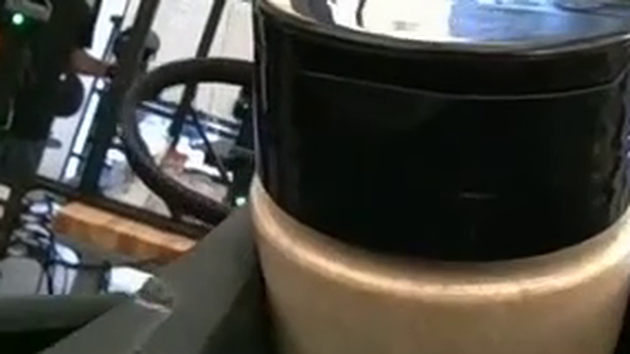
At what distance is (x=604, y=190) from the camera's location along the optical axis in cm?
6.9

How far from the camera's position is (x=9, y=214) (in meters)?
1.78

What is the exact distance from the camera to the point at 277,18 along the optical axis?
0.07 m

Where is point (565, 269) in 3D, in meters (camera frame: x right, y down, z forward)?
(0.024, 0.009, 0.069)

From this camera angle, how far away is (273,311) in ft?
0.27

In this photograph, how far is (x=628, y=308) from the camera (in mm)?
78

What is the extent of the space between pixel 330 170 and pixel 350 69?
0.035ft

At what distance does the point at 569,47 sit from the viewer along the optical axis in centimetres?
6.1

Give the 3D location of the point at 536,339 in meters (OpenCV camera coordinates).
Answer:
(0.022, 0.016, 0.070)

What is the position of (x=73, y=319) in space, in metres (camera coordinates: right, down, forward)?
(-0.049, 0.029, 0.155)

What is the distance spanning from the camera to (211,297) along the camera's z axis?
7.3 cm

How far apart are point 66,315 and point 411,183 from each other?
0.365ft

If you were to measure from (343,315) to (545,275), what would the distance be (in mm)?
20

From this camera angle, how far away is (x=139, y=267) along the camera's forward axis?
198.2cm

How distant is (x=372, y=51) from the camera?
62mm

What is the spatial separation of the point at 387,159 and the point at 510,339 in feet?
0.07
